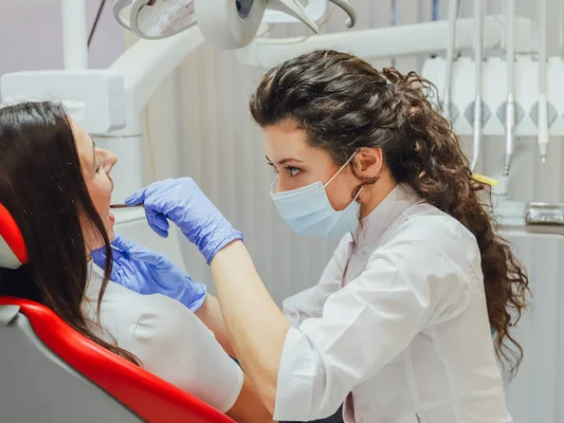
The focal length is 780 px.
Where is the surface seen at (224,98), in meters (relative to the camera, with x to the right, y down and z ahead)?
(-0.19, -0.37, 2.59)

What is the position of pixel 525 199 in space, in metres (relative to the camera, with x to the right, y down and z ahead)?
(0.71, -0.04, 2.31)

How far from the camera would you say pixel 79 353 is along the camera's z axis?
3.44 feet

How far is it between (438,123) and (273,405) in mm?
612

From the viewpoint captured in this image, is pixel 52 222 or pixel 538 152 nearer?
pixel 52 222

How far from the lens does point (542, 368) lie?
7.91ft

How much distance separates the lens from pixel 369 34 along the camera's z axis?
211 centimetres

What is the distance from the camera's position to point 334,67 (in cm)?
138

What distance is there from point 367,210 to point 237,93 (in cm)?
123

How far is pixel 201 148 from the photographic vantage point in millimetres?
2649

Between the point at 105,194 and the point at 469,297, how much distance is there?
627mm

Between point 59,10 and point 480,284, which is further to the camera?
point 59,10

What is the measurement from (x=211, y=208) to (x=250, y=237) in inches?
50.6

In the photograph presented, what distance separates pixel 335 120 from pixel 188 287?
496mm

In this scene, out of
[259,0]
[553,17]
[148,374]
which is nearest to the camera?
[148,374]

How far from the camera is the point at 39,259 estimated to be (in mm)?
1132

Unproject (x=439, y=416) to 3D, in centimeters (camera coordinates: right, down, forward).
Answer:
(27, 35, 135)

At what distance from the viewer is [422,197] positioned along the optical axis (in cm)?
144

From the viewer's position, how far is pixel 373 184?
142cm

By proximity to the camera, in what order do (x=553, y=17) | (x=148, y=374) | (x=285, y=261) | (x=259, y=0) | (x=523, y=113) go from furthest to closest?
(x=285, y=261) > (x=553, y=17) > (x=523, y=113) > (x=259, y=0) > (x=148, y=374)

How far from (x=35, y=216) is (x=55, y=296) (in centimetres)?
12

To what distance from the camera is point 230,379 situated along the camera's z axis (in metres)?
1.25

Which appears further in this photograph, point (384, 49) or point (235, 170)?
point (235, 170)
